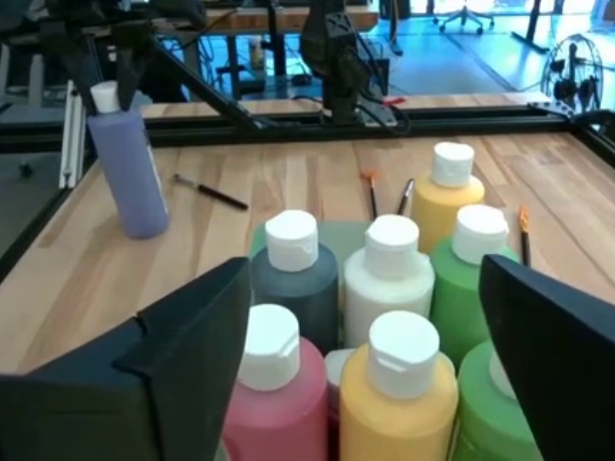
### How far ahead along the tool axis is the lavender-blue bottle from the TCP? In m, please. Number only.
0.344

### how much distance between gripper fingers and the bottles
In m, please. Number only.
0.136

### how much do we shift the wrist sideways to center the fingers on the lavender-blue bottle
In m, please. Number only. Use signs: + is left.
0.209

